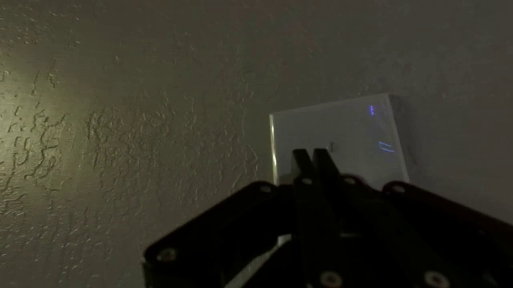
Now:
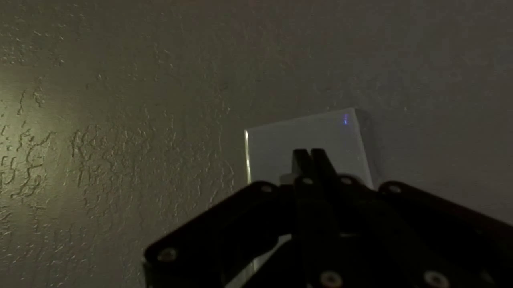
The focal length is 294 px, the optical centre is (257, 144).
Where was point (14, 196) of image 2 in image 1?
[28, 177]
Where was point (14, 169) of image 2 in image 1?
[28, 149]
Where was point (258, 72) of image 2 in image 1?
[284, 55]
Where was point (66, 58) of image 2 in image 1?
[82, 39]
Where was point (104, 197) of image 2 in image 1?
[121, 180]
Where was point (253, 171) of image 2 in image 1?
[278, 156]
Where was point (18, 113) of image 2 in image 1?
[32, 93]
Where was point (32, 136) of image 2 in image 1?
[46, 117]
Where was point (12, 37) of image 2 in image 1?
[26, 17]
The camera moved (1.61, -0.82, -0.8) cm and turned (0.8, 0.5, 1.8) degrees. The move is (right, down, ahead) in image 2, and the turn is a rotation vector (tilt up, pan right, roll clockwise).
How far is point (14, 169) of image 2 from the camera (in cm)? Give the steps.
In image 1: (28, 149)
Lens distortion: small
Without the rotation = (28, 149) rotated by (-0.8, -0.5, -1.8) degrees = (24, 160)
Shift in x = 24 − 14 = 10 px
Pixels from centre = 24 − 257 = -233 px
Depth = (focal length × move right − pixels from centre × move ahead) ÷ shift = (294 × 1.61 − (-233) × (-0.8)) ÷ 10 = (473.34 − 186.4) ÷ 10 = 286.94 ÷ 10 = 28.7 cm
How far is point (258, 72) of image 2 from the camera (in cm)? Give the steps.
In image 1: (284, 55)
Lens distortion: small
Without the rotation = (284, 55) rotated by (-0.8, -0.5, -1.8) degrees = (279, 59)
Shift in x = 279 − 258 = 21 px
Pixels from centre = 279 − 257 = 22 px
Depth = (focal length × move right − pixels from centre × move ahead) ÷ shift = (294 × 1.61 − 22 × (-0.8)) ÷ 21 = (473.34 − (-17.6)) ÷ 21 = 490.94 ÷ 21 = 23.4 cm
